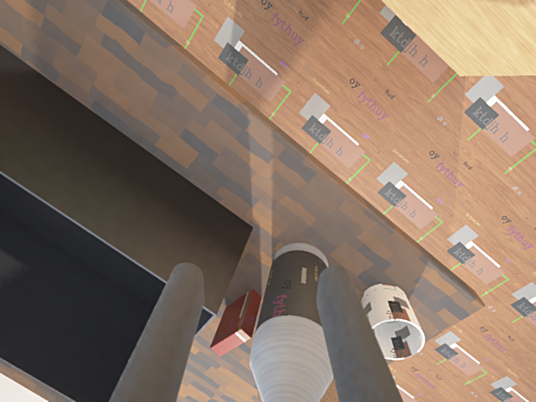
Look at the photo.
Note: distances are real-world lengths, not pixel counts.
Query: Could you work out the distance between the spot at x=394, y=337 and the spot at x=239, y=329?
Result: ~17.1 cm.
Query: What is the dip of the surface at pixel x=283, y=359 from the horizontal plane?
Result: ~61 deg.
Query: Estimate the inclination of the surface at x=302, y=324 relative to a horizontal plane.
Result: ~90 deg.
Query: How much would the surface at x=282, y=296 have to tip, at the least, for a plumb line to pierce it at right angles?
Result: ~90 deg.
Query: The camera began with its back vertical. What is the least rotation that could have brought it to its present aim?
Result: ~65 deg.
